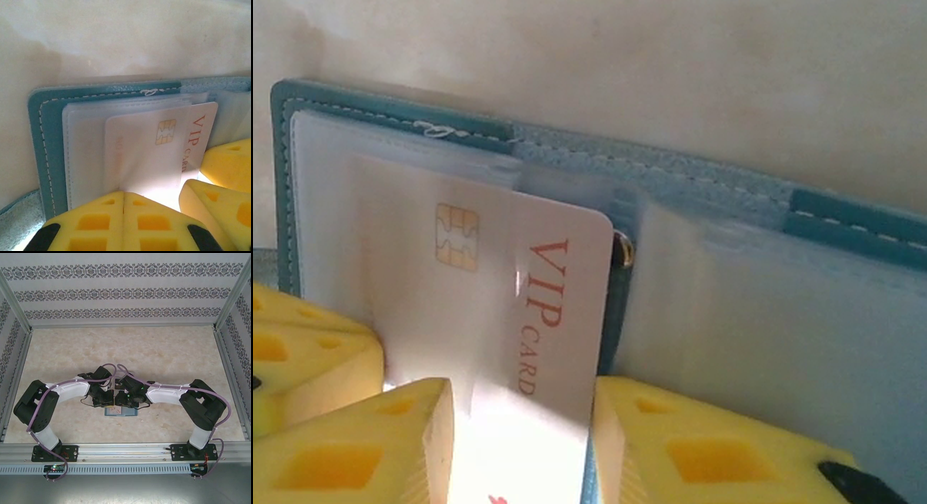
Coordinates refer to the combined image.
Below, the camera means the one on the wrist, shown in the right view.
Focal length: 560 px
[request] fingers -> the white credit card at pixel x=535, y=273: lateral, vertical, depth? Write numbers in words.
[reply] Zero centimetres right / two centimetres up / one centimetre forward.
